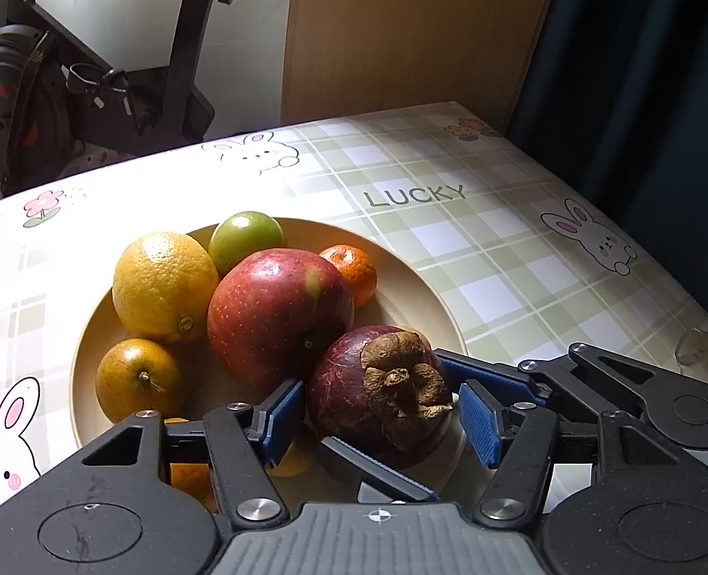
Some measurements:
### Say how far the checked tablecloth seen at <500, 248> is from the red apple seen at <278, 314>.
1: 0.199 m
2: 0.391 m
1

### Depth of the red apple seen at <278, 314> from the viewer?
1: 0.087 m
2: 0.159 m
2

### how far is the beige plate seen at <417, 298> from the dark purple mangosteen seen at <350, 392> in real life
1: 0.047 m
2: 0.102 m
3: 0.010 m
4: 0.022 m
2

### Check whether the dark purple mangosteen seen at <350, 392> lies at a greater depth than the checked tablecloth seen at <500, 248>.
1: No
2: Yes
1

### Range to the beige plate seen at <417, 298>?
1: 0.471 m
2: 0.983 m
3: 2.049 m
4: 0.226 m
4

